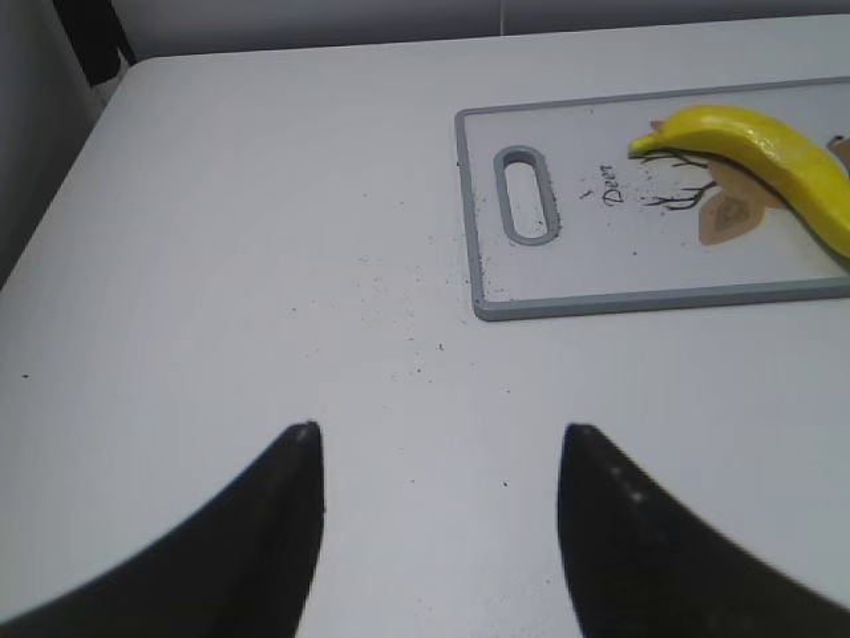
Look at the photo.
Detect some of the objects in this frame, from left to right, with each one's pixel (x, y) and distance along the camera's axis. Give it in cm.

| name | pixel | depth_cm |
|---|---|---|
| gray cutting board | [614, 250] | 44.4 |
| yellow banana | [801, 172] | 44.2 |

